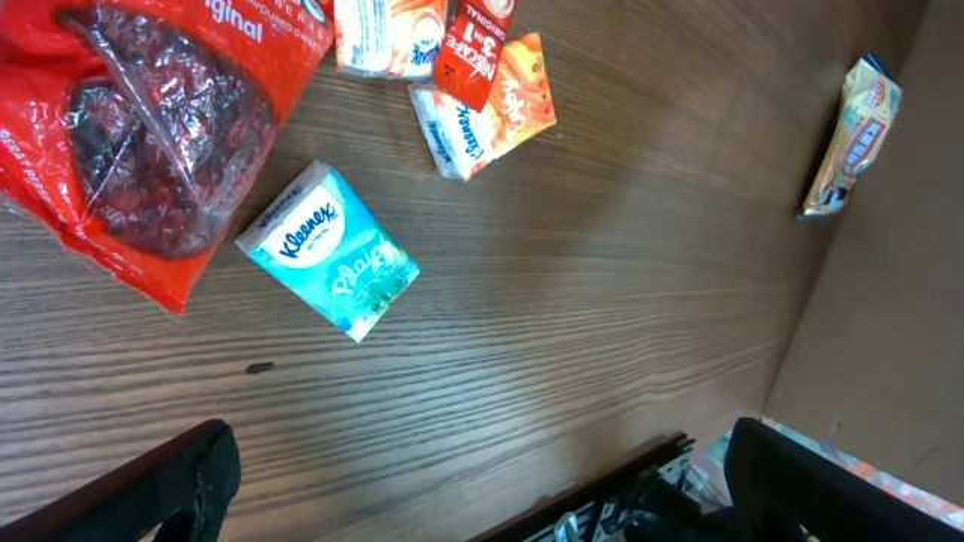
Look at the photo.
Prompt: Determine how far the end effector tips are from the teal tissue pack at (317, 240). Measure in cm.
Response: approx. 14.2 centimeters

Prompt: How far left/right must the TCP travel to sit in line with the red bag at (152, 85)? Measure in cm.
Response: left 9.3 centimeters

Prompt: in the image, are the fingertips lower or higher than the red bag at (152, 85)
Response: lower

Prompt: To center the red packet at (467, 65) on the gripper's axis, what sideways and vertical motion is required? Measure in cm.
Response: left 0.7 centimeters; up 5.9 centimeters

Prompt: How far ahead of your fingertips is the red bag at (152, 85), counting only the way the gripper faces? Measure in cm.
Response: approx. 7.5 centimeters

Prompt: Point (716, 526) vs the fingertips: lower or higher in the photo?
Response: lower

